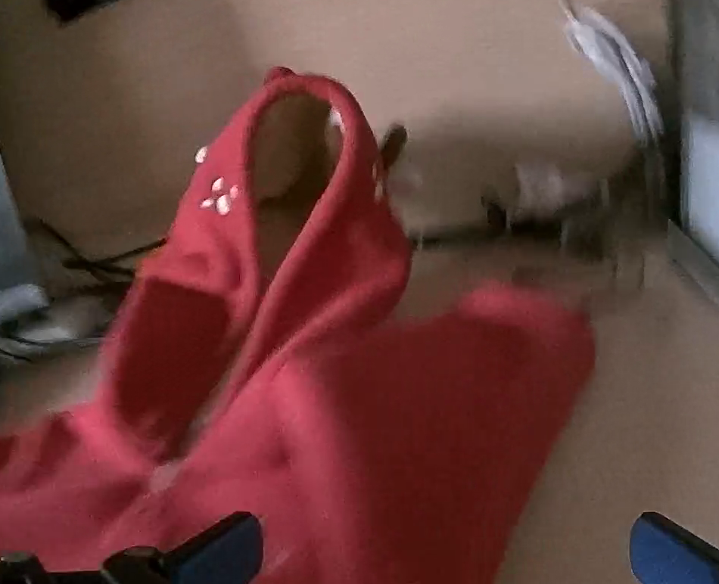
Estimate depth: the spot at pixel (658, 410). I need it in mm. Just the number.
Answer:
320
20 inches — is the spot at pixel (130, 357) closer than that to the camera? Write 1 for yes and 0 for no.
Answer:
1
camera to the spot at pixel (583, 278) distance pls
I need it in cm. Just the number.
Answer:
45.2
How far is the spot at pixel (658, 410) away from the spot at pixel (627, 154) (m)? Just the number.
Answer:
0.241
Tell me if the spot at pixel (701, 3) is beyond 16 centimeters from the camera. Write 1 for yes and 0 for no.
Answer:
1
